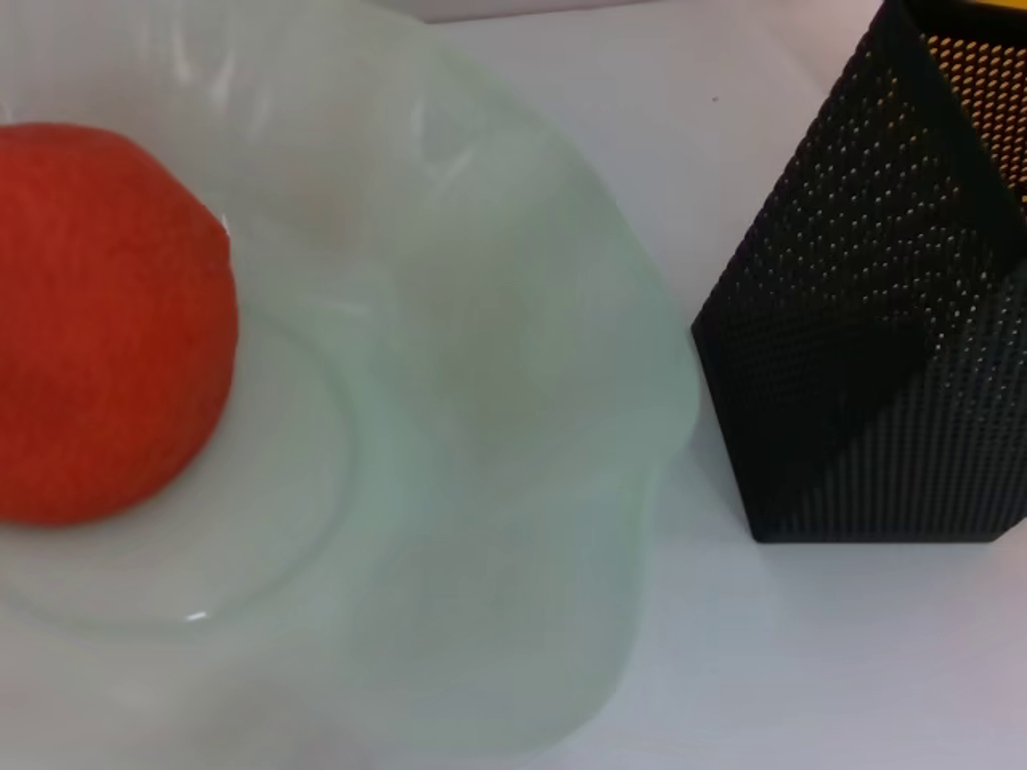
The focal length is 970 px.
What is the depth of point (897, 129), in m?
0.196
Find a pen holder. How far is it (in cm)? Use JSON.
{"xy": [860, 329], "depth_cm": 20.5}
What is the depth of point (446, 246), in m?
0.254
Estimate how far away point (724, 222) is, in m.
0.321
